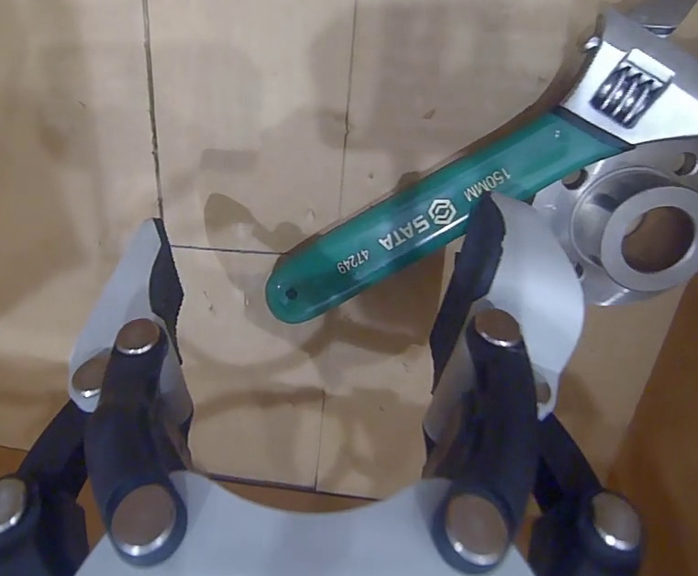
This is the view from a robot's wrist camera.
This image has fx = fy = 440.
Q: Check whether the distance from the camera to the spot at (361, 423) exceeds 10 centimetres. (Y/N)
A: Y
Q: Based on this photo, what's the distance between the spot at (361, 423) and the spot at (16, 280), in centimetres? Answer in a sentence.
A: The direct distance between the spot at (361, 423) and the spot at (16, 280) works out to 14.6 centimetres.
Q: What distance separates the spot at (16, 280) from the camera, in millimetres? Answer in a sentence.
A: Along the camera's viewing axis, the spot at (16, 280) is 162 millimetres out.
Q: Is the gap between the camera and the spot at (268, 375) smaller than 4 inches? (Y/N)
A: N
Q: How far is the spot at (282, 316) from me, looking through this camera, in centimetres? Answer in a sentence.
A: The depth of the spot at (282, 316) is 14.3 centimetres.
